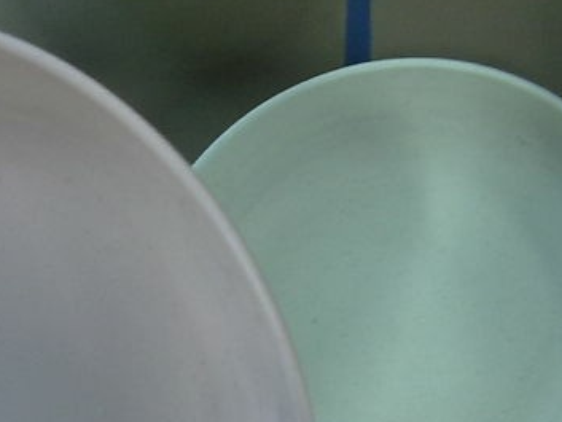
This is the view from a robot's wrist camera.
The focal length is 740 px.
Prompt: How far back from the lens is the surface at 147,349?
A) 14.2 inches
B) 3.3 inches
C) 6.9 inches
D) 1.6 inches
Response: C) 6.9 inches

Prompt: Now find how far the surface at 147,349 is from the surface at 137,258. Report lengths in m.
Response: 0.022 metres

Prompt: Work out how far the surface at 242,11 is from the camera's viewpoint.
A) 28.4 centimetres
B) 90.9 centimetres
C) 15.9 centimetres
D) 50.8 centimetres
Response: A) 28.4 centimetres

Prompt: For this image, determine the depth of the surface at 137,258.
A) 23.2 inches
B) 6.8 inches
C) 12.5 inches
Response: B) 6.8 inches

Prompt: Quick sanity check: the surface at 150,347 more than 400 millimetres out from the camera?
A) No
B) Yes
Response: A) No

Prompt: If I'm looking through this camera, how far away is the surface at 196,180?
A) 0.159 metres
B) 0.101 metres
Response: A) 0.159 metres

